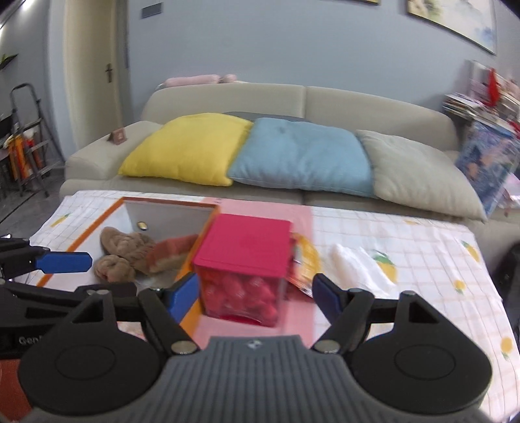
After turning this image 90 degrees to the left, is the brown knitted toy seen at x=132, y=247 in the bottom or top half?
bottom

Which horizontal direction in the camera image points from the pink lid toward the brown knitted toy: right or left?
left

